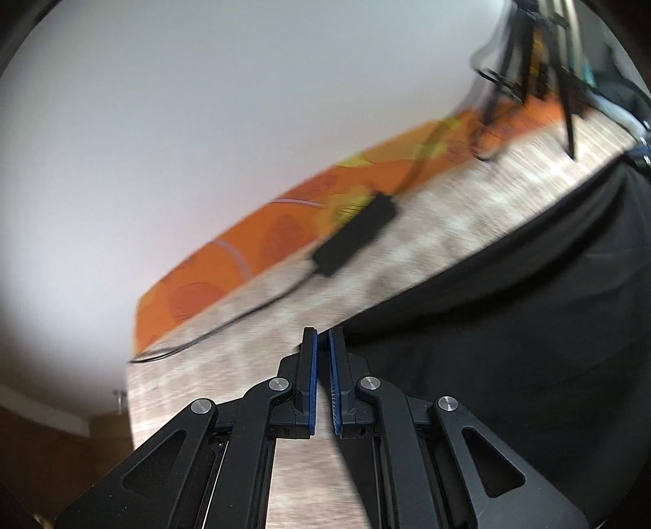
farther item, the spot at pixel x=504, y=207 vs the spot at pixel x=444, y=365 - the spot at pixel x=504, y=207
the spot at pixel x=527, y=325 depth from viewpoint - 0.099 meters
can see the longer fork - no
pixel of the power adapter - x=354, y=234
